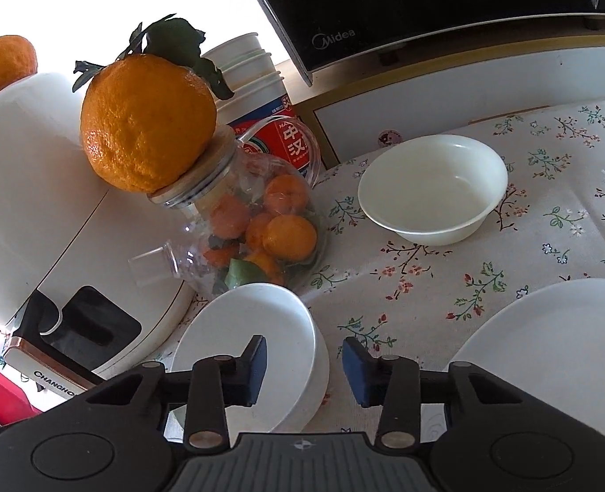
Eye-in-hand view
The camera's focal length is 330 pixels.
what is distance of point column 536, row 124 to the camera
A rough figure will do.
~273 mm

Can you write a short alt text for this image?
A dark gripper reaches toward white dishes on a floral tablecloth, with a large orange sitting on top of a clear pitcher of small orange fruit.

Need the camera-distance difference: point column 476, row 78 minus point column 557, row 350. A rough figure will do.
~175 mm

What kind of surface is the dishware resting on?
It is resting on a light tablecloth with a pattern of small flowers and leafy sprigs.

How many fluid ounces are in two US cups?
Two US cups hold 16 US fluid ounces.

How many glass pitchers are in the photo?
There is one glass pitcher.

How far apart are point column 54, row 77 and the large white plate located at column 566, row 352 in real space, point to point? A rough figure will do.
~456 mm

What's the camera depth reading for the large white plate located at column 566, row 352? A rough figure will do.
~123 mm

